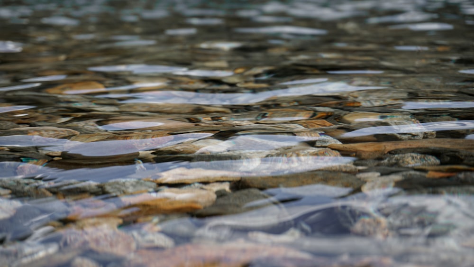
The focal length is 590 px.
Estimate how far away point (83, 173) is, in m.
0.79
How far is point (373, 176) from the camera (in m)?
0.75
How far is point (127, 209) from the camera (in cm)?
71.8
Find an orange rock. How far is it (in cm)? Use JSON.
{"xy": [77, 87], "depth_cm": 122.9}
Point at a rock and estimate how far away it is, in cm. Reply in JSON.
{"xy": [303, 180], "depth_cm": 75.4}
